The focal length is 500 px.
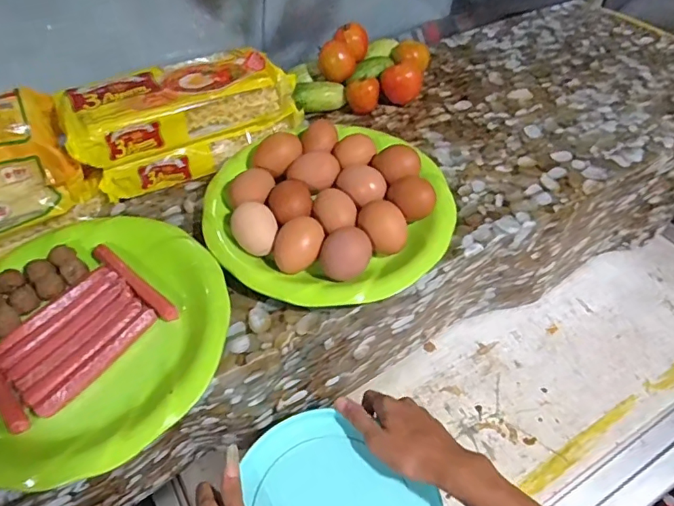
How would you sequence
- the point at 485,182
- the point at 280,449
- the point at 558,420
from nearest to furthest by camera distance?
the point at 280,449, the point at 485,182, the point at 558,420

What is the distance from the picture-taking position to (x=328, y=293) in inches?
16.94

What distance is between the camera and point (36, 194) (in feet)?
1.512

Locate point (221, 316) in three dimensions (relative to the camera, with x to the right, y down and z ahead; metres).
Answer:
(-0.096, 0.053, 0.410)

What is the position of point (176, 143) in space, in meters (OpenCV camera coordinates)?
(-0.164, -0.111, 0.503)

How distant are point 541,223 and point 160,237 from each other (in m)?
0.384

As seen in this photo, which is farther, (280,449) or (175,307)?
(280,449)

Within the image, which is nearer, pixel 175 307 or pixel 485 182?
pixel 175 307

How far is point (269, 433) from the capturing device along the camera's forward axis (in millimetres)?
488

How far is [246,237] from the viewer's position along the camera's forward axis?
45.8 centimetres

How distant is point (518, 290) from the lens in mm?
641

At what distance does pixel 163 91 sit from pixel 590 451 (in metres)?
0.616

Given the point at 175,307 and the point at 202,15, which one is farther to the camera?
the point at 202,15

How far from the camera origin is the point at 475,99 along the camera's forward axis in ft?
2.133

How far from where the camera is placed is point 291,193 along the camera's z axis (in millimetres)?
474

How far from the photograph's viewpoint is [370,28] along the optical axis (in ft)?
3.247

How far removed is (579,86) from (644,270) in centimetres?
29.2

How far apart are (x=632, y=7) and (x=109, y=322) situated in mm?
936

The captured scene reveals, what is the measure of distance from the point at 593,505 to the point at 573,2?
76.7 centimetres

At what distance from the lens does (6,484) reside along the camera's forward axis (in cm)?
33.3

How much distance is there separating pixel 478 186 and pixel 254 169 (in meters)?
0.240

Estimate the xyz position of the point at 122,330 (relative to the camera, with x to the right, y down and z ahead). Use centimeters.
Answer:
(-17.6, 6.4, 40.4)

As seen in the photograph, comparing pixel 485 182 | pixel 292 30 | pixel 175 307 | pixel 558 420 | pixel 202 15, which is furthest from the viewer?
pixel 292 30
